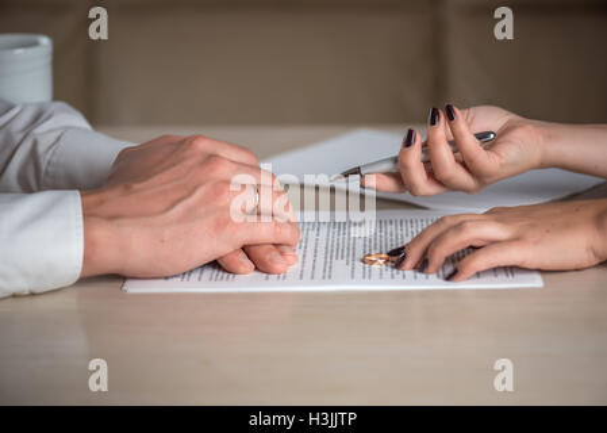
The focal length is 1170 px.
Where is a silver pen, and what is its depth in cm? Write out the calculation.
Pixel: (395, 160)
Opposite edges: (340, 175), (495, 134)
Apparent size = √((495 - 340)² + (175 - 134)²) = 160 px
Real size ≈ 11.9 cm
Depth = focal length × real size / apparent size = 1170 × 11.9 / 160 = 87.0 cm
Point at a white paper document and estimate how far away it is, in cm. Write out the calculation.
Pixel: (338, 263)
Opposite edges: (123, 287), (533, 271)
Apparent size = √((533 - 123)² + (287 - 271)²) = 410 px
Real size ≈ 28.0 cm
Depth = focal length × real size / apparent size = 1170 × 28.0 / 410 = 79.9 cm
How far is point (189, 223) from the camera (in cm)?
77.9
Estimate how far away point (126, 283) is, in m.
0.778
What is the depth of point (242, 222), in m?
0.793
